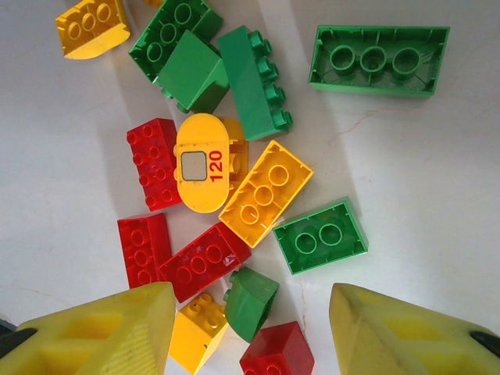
Is the green lego at pixel [379, 60] narrow enough to fit between fingers that open to 74 mm? Write 1 for yes and 0 for no. Answer: 1
Please say whether the green brick at pixel [325, 236] appears left or right of the yellow brick at pixel [200, 326] in the photo. Answer: right
which way does the green lego at pixel [379, 60] need to move to get to the yellow brick at pixel [200, 326]? left or right? Answer: left
On screen, must the green lego at pixel [379, 60] move down or up to reach the green brick at pixel [325, 236]? Answer: down
With respect to the picture, does the green lego at pixel [379, 60] head down or up to reach the yellow brick at pixel [200, 326]? Answer: down
